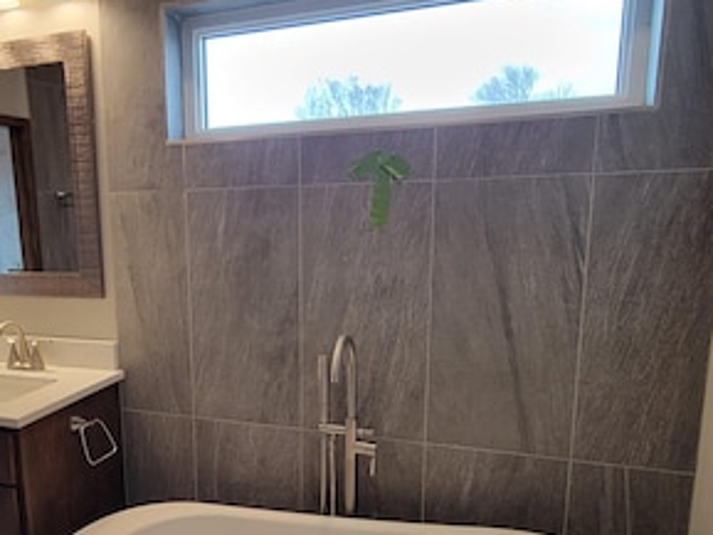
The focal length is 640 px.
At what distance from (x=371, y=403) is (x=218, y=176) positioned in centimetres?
83

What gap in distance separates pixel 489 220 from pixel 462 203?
0.27 feet

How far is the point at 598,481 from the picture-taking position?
6.02 feet

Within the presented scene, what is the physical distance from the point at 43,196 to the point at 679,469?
2.06 m

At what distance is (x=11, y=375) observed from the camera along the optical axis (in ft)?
6.70

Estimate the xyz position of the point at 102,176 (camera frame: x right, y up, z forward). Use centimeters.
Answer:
(-86, 30, 206)

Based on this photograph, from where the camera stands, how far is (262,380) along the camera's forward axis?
6.53ft

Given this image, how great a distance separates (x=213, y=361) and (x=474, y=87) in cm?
110

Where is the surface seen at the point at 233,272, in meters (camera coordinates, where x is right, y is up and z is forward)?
(-0.40, -0.02, 1.98)

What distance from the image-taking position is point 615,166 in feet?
5.84

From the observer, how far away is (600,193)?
179 centimetres

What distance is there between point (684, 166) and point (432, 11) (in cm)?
76

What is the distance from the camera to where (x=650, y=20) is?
1832 millimetres

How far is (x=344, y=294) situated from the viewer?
1.92 metres

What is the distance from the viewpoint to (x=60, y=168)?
2083 mm

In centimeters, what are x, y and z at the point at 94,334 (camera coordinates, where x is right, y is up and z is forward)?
(-93, -23, 212)

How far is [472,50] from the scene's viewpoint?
194cm

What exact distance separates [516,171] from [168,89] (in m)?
1.04
